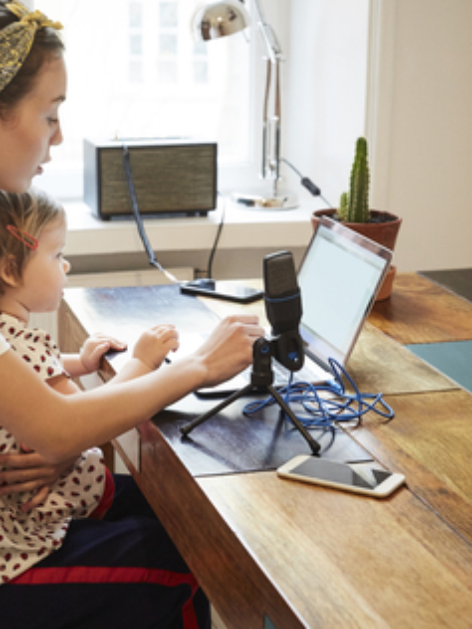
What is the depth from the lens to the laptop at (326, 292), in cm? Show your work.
Opposite edges: (335, 220), (208, 398)
Actual size across the line of sight ≈ 34.6 cm
Size in pixels = √((335 - 208)² + (398 - 220)²) = 219 px
Focal length ≈ 920 px
Depth = focal length · actual size / size in pixels = 920 · 34.6 / 219 = 145.4 cm
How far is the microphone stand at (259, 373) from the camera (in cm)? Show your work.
Opposite edges: (181, 435), (312, 436)
Actual size across the line of sight ≈ 18.2 cm
Size in pixels = √((312 - 181)² + (436 - 435)²) = 131 px
Depth = focal length · actual size / size in pixels = 920 · 18.2 / 131 = 127.8 cm
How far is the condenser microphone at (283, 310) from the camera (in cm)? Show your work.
Opposite edges: (278, 251), (291, 371)
Actual size across the line of sight ≈ 16.9 cm
Size in pixels = √((291 - 278)² + (371 - 251)²) = 121 px
Depth = focal length · actual size / size in pixels = 920 · 16.9 / 121 = 128.5 cm
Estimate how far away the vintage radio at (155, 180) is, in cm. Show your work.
Opposite edges: (83, 180), (217, 180)
Actual size across the line of sight ≈ 35.1 cm
Size in pixels = 217 - 83 = 134 px
Depth = focal length · actual size / size in pixels = 920 · 35.1 / 134 = 241.0 cm
